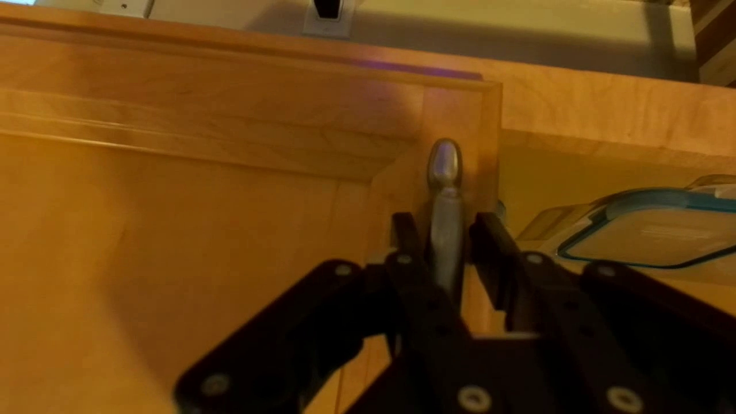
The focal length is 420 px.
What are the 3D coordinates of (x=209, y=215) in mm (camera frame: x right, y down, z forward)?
(-71, 4, 187)

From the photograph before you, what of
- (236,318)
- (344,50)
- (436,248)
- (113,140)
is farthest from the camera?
(344,50)

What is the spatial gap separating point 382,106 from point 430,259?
80 mm

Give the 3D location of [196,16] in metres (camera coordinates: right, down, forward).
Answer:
(-0.253, -0.278, 0.613)

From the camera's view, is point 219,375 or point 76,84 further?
point 76,84

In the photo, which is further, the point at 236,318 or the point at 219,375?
the point at 236,318

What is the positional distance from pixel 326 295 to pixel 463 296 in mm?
72

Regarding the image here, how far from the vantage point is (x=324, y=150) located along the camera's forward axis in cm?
19.0

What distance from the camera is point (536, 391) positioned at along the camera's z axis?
8.0 cm

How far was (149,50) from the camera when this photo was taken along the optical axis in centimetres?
20.2

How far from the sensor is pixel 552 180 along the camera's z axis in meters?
0.266

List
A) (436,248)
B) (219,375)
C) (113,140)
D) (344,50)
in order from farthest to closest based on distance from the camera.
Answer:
(344,50) > (113,140) > (436,248) > (219,375)

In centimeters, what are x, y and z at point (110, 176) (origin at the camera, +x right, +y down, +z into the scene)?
(-11.9, -1.5, 19.3)

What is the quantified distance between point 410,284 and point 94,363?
0.463 ft

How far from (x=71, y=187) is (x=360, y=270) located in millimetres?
154

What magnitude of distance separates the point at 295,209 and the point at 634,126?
0.576ft

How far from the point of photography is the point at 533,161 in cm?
24.4

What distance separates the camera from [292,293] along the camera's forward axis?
0.108m

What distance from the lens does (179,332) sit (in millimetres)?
172

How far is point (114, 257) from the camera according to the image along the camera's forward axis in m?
0.182

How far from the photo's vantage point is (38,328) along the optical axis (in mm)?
174

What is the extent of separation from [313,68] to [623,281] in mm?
156

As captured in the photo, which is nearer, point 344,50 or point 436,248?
point 436,248
